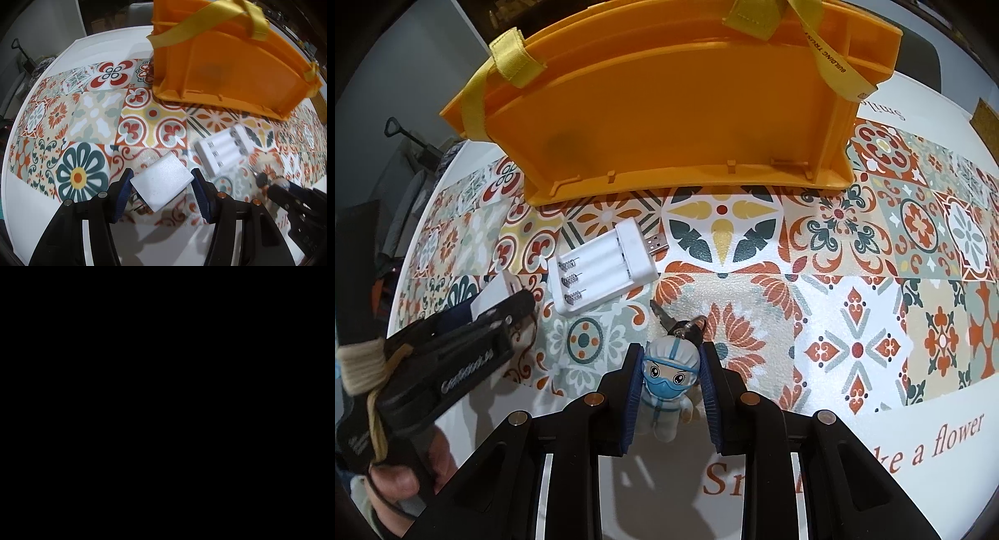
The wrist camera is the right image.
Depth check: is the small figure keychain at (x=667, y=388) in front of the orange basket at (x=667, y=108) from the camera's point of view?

Yep.

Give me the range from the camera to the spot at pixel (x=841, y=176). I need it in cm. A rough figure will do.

15 cm.

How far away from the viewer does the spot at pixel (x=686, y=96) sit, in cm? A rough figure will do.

11 cm.

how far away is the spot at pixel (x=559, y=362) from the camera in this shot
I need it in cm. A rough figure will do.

17 cm.

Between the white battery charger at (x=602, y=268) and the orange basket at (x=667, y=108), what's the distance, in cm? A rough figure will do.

12 cm.

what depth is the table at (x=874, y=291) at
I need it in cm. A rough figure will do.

14 cm.

